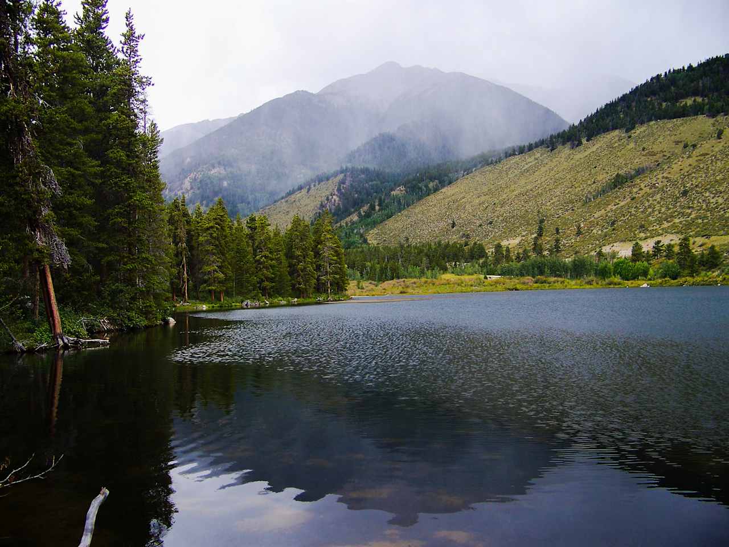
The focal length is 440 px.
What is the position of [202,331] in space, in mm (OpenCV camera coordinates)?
(-15872, 5719, 42812)

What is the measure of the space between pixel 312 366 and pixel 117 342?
64.2 ft

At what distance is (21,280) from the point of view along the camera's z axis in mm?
28984

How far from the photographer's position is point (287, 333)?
4091 centimetres

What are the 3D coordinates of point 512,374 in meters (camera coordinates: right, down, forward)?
(7.39, 5.01, 21.78)

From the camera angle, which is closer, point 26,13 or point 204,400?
point 204,400

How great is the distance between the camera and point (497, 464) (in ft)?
36.8

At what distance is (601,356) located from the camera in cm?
2566

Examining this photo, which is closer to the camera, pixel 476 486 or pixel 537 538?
pixel 537 538

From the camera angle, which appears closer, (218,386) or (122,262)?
(218,386)

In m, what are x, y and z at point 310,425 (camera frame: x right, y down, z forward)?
(-1.81, 5.08, 14.58)

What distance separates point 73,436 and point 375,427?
9439 mm

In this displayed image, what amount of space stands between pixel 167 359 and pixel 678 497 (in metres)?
26.1

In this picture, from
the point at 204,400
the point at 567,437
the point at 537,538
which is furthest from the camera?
the point at 204,400

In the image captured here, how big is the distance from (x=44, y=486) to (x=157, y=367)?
15.2 m

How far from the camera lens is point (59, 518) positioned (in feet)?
27.9

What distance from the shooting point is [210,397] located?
60.1 ft

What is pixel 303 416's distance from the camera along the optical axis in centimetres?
1566

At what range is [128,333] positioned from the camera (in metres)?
41.7

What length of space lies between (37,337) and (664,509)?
34672 millimetres

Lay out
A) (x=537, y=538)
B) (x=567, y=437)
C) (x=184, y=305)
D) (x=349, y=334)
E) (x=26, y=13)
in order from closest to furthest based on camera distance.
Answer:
(x=537, y=538) < (x=567, y=437) < (x=26, y=13) < (x=349, y=334) < (x=184, y=305)

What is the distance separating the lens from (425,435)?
13.5 metres

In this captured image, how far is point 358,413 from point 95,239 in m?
35.1
